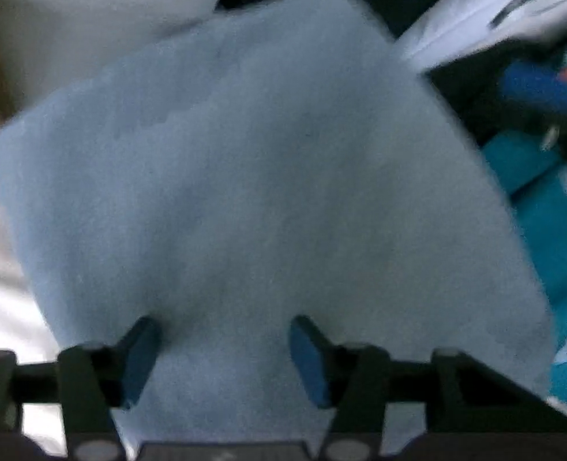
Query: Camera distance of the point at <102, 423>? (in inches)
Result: 2.5
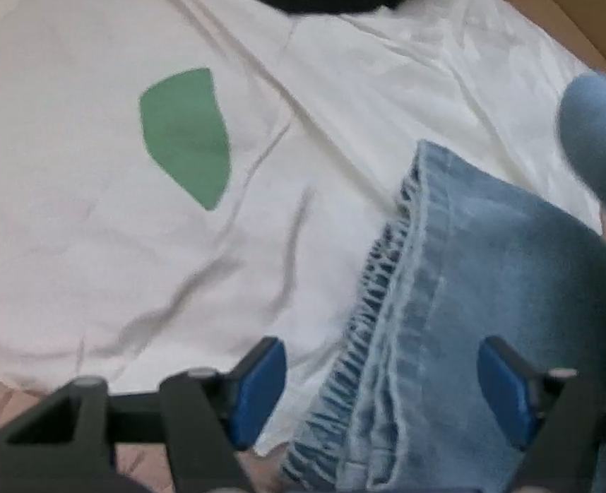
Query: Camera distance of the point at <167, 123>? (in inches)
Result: 10.0
